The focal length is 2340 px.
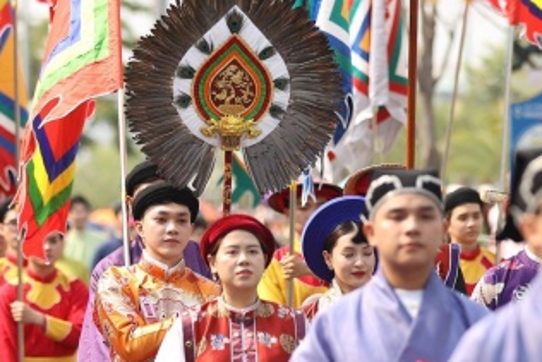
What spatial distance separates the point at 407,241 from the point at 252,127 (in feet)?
9.66

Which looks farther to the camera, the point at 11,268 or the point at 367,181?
the point at 11,268

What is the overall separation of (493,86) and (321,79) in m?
61.4

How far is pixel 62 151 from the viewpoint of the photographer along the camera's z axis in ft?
37.5

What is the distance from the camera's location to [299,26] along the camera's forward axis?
9630mm

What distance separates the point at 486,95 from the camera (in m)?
74.6

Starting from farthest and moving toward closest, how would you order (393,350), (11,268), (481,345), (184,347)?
(11,268) → (184,347) → (393,350) → (481,345)

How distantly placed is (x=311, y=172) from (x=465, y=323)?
4.36 metres

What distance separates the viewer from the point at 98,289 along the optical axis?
954 cm

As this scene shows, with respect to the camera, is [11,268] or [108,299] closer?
[108,299]

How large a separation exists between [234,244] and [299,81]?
1354mm

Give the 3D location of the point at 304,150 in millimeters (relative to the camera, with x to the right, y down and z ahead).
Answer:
(138, -128, 9674)

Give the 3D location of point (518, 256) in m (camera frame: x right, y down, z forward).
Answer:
(1.10, 0.33, 10.35)

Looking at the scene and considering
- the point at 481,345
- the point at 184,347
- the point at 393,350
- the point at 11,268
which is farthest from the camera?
the point at 11,268

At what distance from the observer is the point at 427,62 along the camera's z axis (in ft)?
79.4

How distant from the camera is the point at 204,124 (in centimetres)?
953

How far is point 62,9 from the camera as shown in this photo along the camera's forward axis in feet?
35.9

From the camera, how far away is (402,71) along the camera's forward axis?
14.5 m

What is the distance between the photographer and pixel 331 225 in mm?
8620

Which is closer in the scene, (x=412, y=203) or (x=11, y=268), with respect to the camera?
(x=412, y=203)

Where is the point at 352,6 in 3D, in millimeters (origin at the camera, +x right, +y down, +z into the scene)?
(490, -1052, 14016)

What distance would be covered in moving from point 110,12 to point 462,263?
10.4 feet

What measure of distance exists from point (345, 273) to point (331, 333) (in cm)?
172
